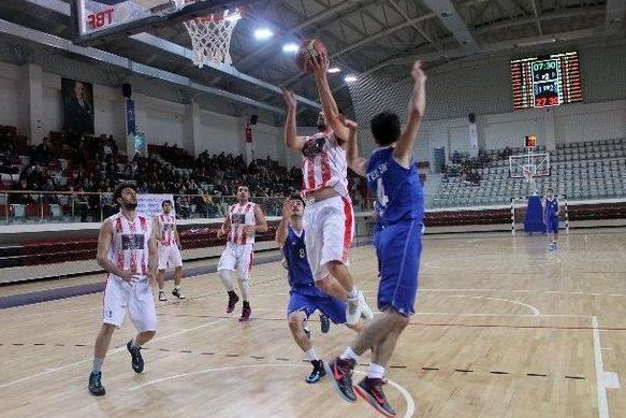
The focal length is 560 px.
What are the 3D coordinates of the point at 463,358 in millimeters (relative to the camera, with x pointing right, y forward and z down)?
(1431, 5366, 1421)

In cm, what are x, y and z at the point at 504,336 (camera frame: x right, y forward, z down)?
(210, 620, 140)

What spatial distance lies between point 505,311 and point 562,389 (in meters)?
3.67

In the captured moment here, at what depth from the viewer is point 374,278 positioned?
12.6m

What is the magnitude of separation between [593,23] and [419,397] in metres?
29.7

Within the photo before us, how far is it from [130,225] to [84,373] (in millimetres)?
1632

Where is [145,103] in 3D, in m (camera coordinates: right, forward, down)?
(-7.73, 26.07, -4.85)

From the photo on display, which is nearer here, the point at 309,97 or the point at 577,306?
the point at 577,306

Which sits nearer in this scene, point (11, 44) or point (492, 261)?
point (492, 261)

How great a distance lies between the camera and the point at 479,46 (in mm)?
29137

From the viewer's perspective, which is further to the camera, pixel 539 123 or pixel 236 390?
pixel 539 123

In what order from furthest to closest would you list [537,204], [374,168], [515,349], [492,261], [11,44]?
[537,204]
[11,44]
[492,261]
[515,349]
[374,168]

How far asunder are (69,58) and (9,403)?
20597mm

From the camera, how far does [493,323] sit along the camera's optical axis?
6.96 meters

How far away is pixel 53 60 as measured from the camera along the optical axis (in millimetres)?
21792

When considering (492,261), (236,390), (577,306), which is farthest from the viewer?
(492,261)

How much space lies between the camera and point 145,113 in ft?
85.4

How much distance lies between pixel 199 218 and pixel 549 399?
17217 mm

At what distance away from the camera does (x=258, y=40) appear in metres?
24.9

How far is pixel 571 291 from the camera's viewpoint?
30.2ft

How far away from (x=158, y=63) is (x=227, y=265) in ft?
64.7

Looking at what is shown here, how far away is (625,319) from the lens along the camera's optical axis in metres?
6.75

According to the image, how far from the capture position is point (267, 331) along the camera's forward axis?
23.5 feet
